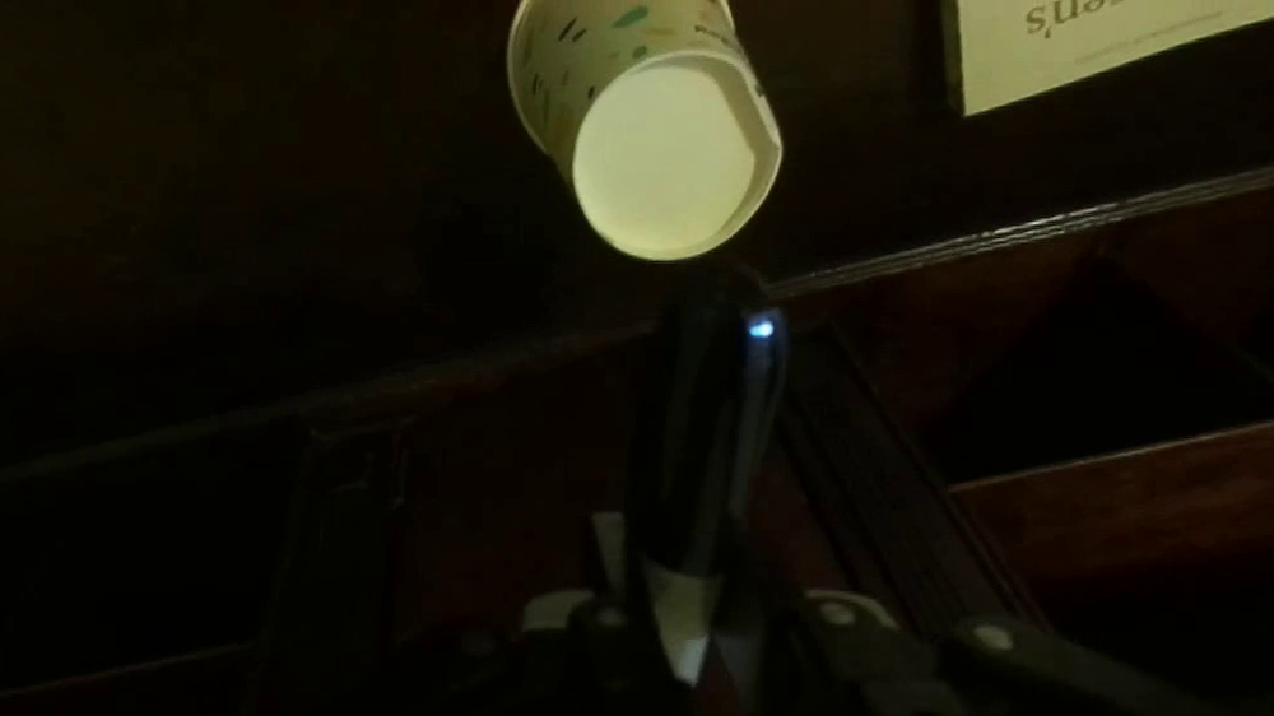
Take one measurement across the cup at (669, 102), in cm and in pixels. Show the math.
Actual size ≈ 6.4 cm
Opposite edges: (548, 155), (751, 67)
Size in the image = √((751 - 548)² + (155 - 67)²) = 221 px
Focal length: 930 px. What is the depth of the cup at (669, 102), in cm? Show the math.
Distance from the camera = focal length · actual size / size in the image = 930 · 6.4 / 221 = 26.9 cm
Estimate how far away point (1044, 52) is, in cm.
33.8
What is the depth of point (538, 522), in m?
0.346
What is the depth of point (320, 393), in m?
0.434
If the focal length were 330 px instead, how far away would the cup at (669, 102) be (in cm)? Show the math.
Distance from the camera = focal length · actual size / size in the image = 330 · 6.4 / 221 = 9.6 cm
